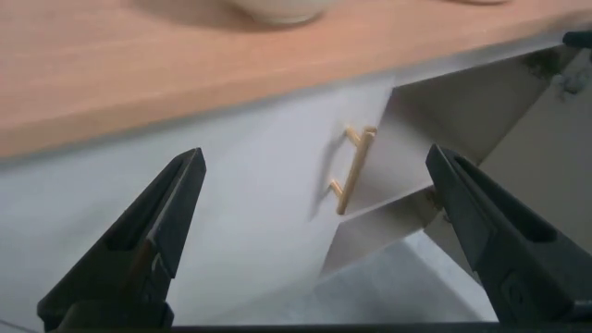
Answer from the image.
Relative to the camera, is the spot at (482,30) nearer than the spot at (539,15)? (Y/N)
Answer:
Y
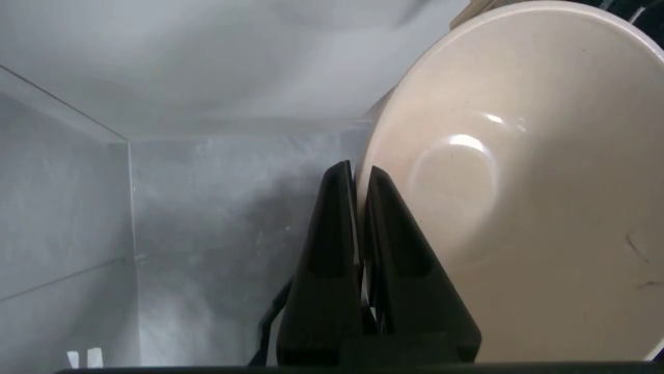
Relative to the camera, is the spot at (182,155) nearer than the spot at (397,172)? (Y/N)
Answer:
N
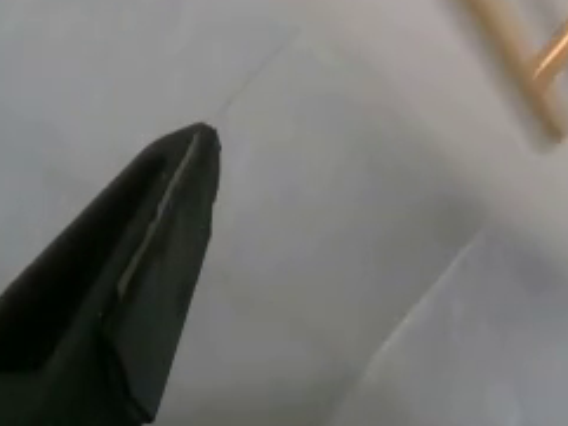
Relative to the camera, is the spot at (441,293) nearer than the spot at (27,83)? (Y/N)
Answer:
N
